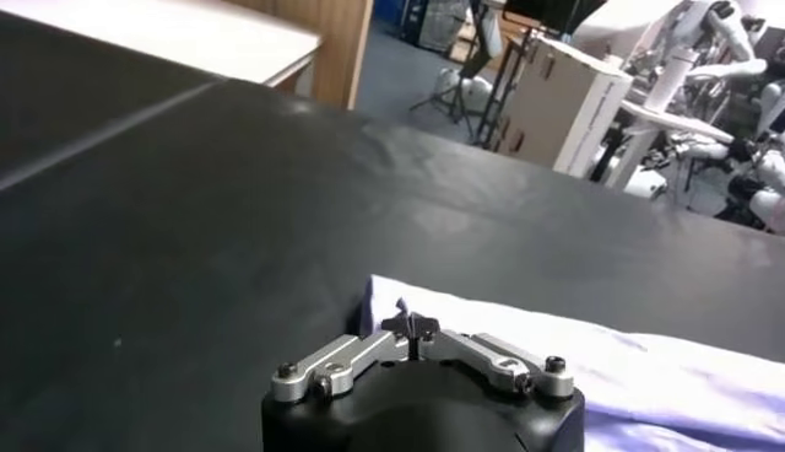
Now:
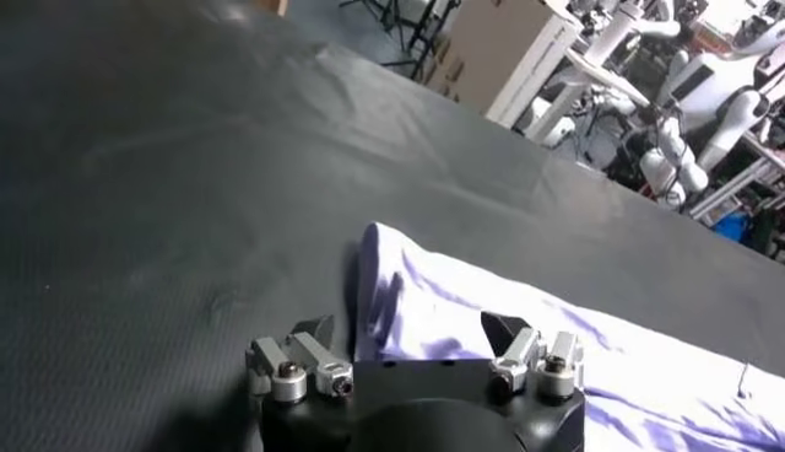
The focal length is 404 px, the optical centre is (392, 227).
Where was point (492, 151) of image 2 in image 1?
[526, 185]
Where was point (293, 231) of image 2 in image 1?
[332, 240]
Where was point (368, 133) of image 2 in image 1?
[403, 176]
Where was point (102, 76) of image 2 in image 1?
[206, 153]
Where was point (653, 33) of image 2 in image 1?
[735, 75]
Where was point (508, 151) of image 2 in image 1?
[543, 185]
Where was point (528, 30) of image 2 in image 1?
[577, 91]
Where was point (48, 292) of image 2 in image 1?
[161, 269]
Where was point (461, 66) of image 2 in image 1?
[522, 136]
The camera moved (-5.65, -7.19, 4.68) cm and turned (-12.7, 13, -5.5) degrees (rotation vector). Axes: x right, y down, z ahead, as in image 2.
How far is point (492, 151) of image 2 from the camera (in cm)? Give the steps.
Same point in image 1: (526, 185)
Lens distortion: small
Without the rotation = (526, 185) rotated by (12.7, -13, 5.5) degrees = (441, 104)
Shift in x = 441 − 492 = -51 px
Pixels from centre = 441 − 392 = 49 px
Depth = (focal length × move right − pixels from centre × move ahead) / shift = (404 × (-5.65) − 49 × 4.68) / (-51) = (-2282.6 − 229.32) / (-51) = -2511.92 / (-51) = 49.3 cm
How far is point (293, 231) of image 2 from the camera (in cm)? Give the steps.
Same point in image 1: (332, 240)
Lens distortion: small
Without the rotation = (332, 240) rotated by (12.7, -13, 5.5) degrees = (234, 136)
Shift in y = 136 − 231 = -95 px
Pixels from centre = 136 − 227 = -91 px
Depth = (focal length × move down − pixels from centre × move ahead) / shift = (404 × (-7.19) − (-91) × 4.68) / (-95) = (-2904.76 − (-425.88)) / (-95) = -2478.88 / (-95) = 26.1 cm
